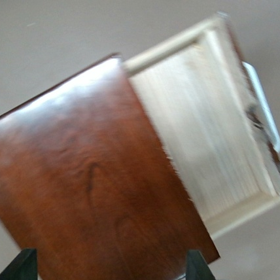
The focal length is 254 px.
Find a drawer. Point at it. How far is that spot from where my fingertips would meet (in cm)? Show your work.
Where the fingertips would meet: pixel (112, 255), depth ≈ 16.4 cm
Drawer: pixel (211, 131), depth ≈ 45.1 cm
Ahead = object depth − fingertip depth = 45.1 − 16.4 = 28.7 cm
Right of the fingertips ≈ 15.9 cm
Down from the fingertips ≈ -11.3 cm
Straight-line distance = √(ahead² + right² + down²) = √(28.7² + 15.9² + (-11.3)²) = 34.7 cm
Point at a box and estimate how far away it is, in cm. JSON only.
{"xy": [87, 190], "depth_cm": 35.8}
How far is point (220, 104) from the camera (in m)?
0.44
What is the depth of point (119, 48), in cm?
52.4
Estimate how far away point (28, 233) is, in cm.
36.4
